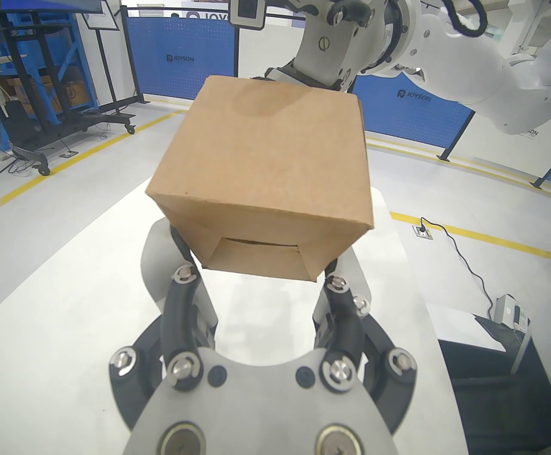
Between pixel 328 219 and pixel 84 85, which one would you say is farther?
pixel 84 85

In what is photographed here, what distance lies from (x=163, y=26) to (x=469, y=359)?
3.826m

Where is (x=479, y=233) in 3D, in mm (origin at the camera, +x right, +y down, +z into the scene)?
(1725, 17, 1535)

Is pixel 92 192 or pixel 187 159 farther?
pixel 92 192

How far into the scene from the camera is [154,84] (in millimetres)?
2852

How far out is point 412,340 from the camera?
0.284 meters

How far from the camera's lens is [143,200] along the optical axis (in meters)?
0.420

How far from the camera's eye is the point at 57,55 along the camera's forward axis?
1722 mm

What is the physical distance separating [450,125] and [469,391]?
3060 millimetres

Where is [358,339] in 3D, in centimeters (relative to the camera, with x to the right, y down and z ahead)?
(3.4, 3.8, 7.1)

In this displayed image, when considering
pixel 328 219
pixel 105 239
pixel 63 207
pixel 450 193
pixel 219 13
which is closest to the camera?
pixel 328 219

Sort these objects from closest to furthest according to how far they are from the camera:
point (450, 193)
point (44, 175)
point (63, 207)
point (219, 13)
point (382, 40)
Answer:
point (382, 40) < point (63, 207) < point (44, 175) < point (450, 193) < point (219, 13)

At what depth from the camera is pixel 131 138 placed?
2.054 m

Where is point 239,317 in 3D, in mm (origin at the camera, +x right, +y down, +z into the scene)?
(-32, 115, 273)

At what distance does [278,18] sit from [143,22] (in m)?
1.687

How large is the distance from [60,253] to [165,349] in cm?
37.2

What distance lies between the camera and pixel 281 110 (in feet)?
0.316

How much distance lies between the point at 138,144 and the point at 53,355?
2.237 meters

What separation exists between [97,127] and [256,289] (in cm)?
291.5

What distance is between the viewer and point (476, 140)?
2.479 meters

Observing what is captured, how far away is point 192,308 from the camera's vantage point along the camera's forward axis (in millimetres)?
81

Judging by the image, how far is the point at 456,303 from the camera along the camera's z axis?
3.503 ft

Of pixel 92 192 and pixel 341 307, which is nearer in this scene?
pixel 341 307
